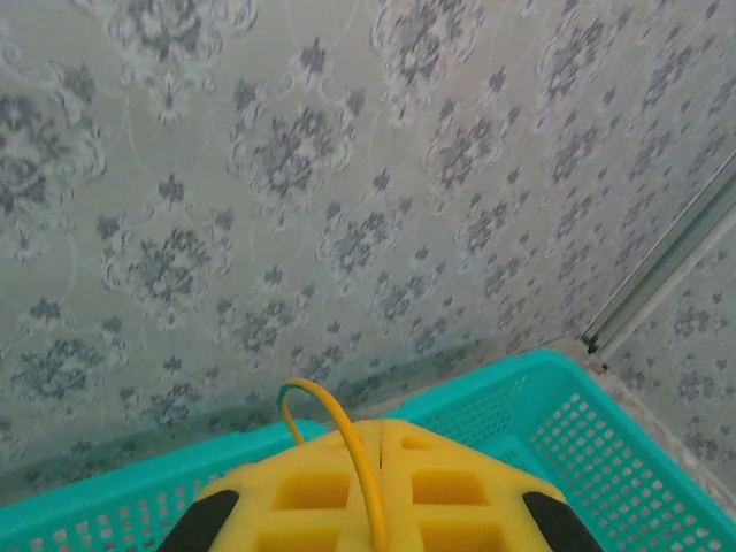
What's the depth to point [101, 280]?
21.8 cm

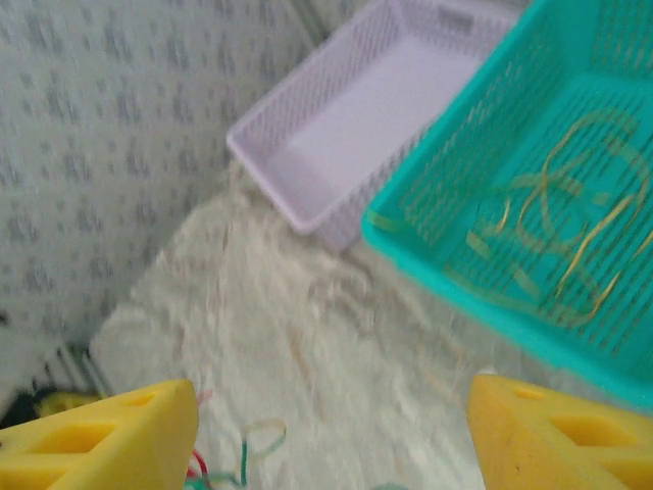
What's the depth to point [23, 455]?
6.1 cm

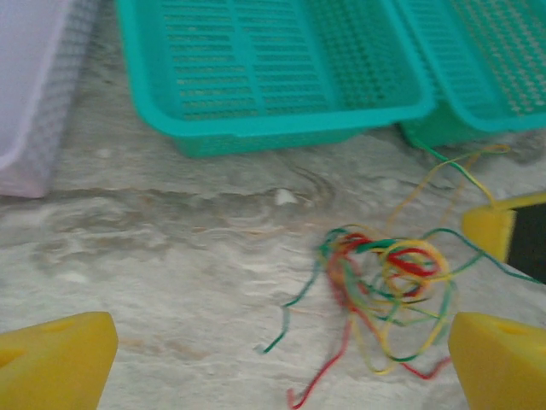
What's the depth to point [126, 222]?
29.6 cm

